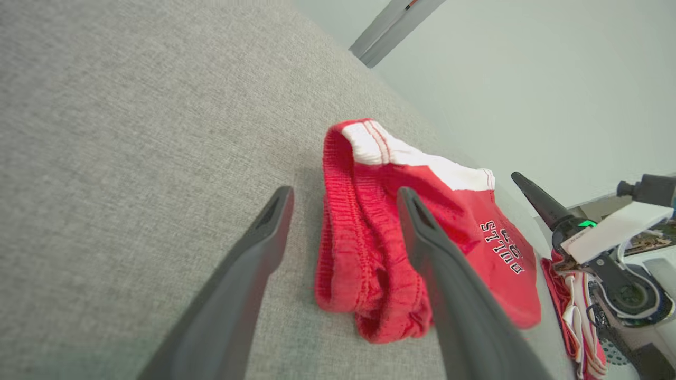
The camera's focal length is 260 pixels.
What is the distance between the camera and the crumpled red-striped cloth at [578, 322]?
0.359 metres.
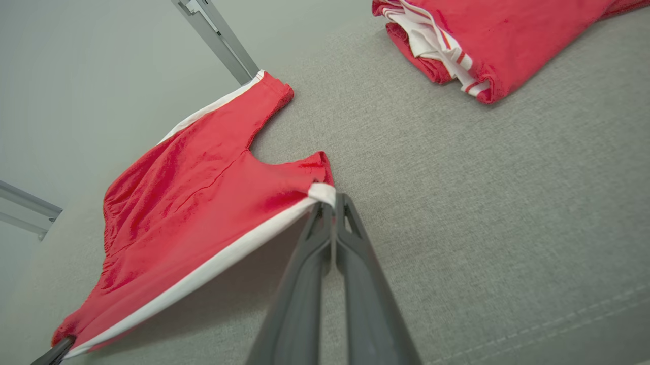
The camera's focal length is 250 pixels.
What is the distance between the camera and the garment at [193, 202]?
0.273 metres.
